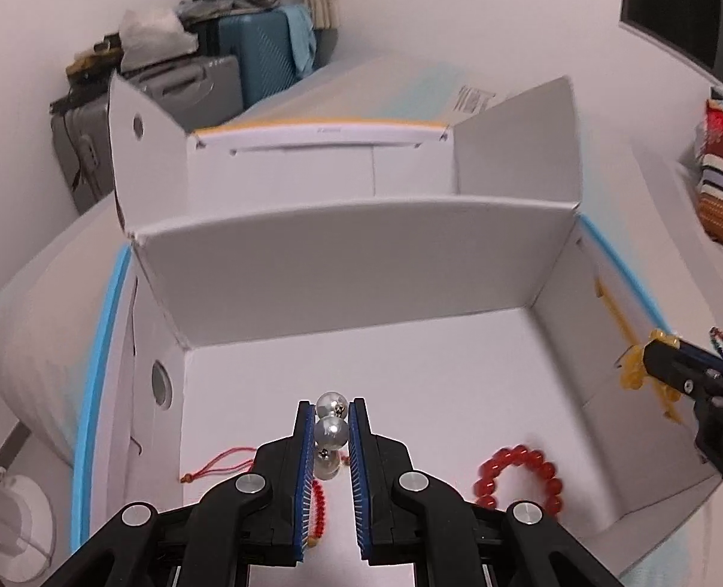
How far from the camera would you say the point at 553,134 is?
0.917 ft

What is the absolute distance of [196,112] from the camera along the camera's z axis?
718 millimetres

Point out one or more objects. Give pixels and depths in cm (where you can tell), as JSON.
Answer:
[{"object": "red bead bracelet", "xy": [518, 475]}, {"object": "silver pearl strand", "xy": [330, 426]}, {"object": "open white box", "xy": [356, 256], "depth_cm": 25.3}]

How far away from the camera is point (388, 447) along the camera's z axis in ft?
0.292

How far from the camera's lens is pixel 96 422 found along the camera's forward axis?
0.122 meters

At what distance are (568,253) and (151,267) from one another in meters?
0.322

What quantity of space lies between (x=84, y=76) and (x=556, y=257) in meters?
0.918

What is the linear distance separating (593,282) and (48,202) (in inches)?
40.28

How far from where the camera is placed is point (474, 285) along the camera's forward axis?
30.2cm

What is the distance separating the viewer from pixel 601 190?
0.644 metres

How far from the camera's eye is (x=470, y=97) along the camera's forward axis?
0.929 meters

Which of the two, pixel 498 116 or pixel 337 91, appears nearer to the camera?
pixel 498 116

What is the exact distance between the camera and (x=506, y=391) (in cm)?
27.6

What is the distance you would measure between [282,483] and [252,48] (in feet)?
3.444

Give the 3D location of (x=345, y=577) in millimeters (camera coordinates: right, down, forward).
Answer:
(-6, 171, 174)

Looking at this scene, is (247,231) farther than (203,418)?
No

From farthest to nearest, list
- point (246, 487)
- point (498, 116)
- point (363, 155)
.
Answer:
1. point (363, 155)
2. point (498, 116)
3. point (246, 487)

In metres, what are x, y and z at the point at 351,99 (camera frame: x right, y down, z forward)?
(-0.017, -0.484, 0.828)
